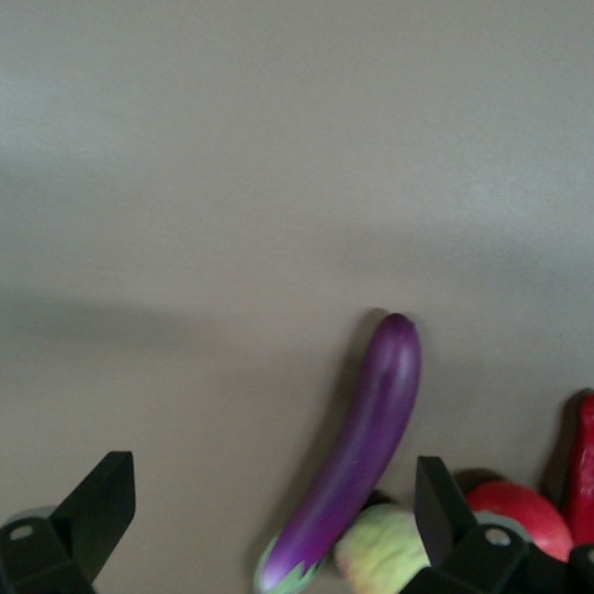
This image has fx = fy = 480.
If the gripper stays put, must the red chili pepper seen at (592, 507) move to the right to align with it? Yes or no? No.
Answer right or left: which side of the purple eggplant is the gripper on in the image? Left.
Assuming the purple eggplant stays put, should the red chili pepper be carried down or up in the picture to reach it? Up.
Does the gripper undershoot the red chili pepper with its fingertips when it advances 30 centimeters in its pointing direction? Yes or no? No.
